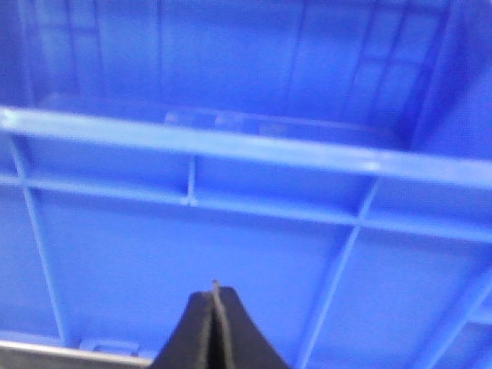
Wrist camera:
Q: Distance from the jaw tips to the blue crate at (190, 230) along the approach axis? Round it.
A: The blue crate at (190, 230): 0.08 meters.
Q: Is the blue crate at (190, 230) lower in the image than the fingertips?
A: No.
